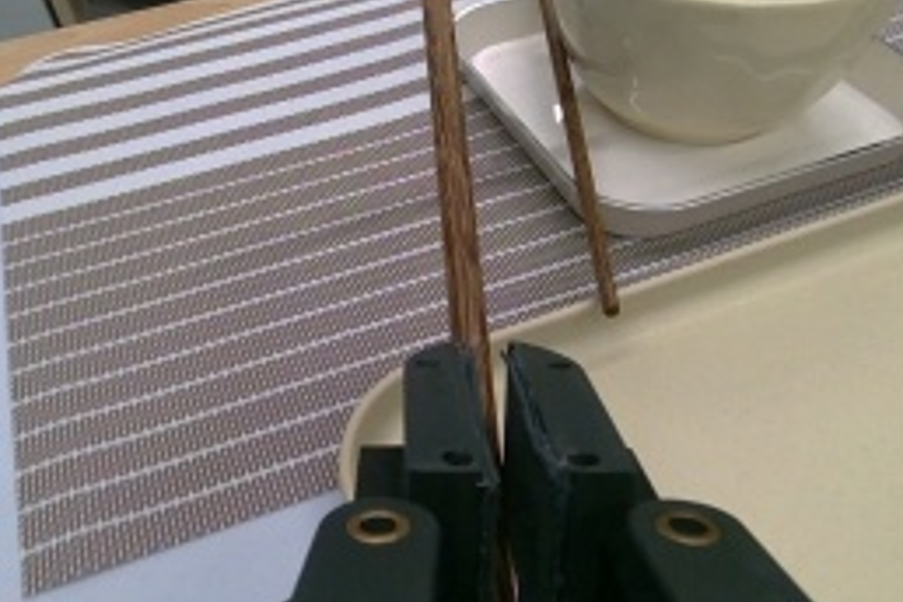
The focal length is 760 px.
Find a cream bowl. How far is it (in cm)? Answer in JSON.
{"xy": [719, 33], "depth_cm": 22.3}
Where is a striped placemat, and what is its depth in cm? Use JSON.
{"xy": [218, 183], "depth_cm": 28.5}
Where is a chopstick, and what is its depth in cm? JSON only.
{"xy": [589, 201], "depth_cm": 23.6}
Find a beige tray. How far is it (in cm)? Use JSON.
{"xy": [873, 383], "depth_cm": 20.8}
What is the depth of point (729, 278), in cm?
22.8
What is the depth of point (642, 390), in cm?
21.0
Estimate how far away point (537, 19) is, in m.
0.335
